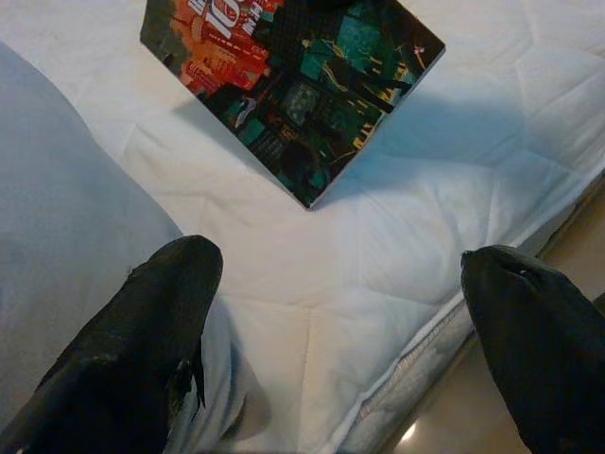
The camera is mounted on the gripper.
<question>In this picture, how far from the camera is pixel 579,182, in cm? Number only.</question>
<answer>36.4</answer>
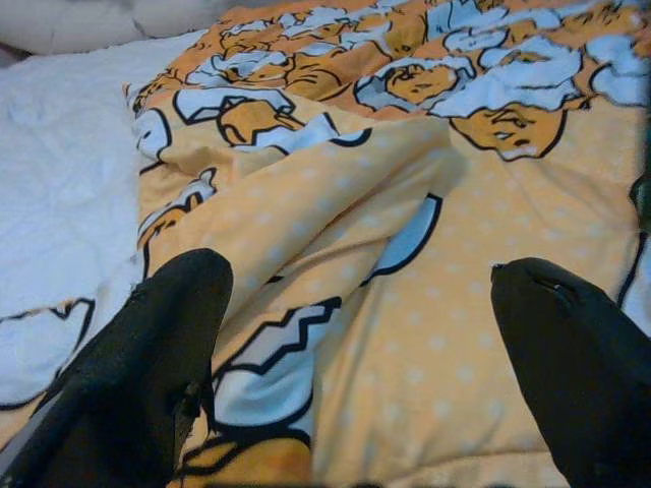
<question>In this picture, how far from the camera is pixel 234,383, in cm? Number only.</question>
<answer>24.5</answer>
